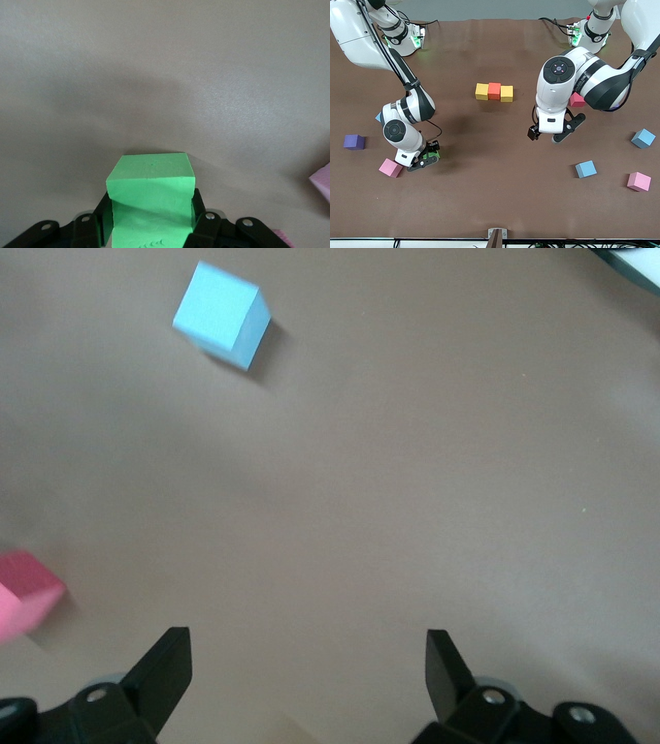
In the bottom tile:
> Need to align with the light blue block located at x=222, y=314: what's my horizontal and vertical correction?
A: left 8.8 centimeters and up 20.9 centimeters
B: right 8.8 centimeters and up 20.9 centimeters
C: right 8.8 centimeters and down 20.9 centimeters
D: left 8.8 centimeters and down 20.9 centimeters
A: left 8.8 centimeters and up 20.9 centimeters
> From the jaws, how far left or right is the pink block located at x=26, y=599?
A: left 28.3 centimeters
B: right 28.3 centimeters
A: left 28.3 centimeters
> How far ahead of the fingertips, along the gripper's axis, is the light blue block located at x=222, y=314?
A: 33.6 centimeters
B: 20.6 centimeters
B: 20.6 centimeters
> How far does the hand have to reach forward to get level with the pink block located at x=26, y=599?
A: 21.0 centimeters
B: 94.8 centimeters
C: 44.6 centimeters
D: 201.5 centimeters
A: 21.0 centimeters
